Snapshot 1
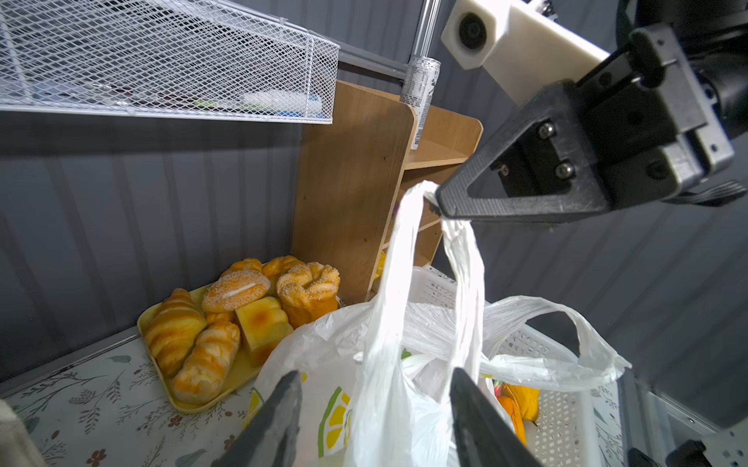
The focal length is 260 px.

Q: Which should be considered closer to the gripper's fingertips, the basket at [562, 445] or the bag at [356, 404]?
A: the bag
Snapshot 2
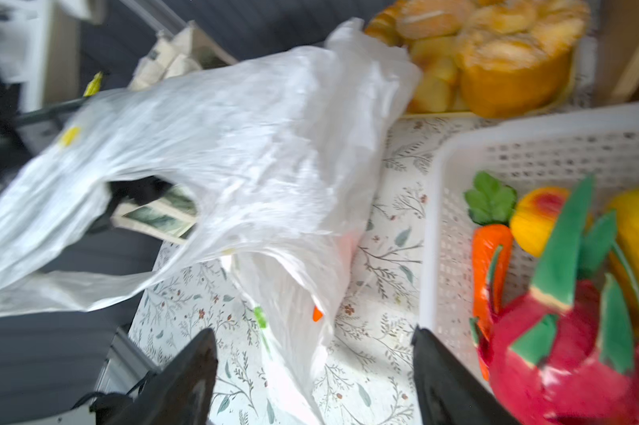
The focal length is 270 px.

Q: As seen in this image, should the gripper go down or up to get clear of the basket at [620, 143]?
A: down
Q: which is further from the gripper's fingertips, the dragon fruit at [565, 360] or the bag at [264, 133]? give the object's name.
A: the dragon fruit
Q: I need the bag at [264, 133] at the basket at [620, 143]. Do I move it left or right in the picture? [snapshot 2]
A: right
